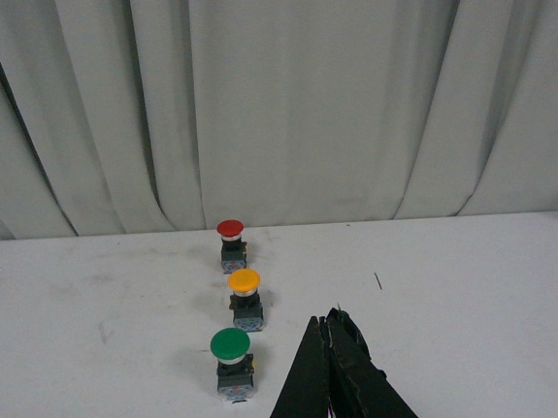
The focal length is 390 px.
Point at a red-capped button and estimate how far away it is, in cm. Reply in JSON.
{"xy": [229, 228], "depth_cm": 54.8}
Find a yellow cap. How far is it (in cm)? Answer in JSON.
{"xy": [244, 280], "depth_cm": 44.8}
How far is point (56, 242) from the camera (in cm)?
66.3
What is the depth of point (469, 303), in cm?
51.5
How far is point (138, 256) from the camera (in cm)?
62.1
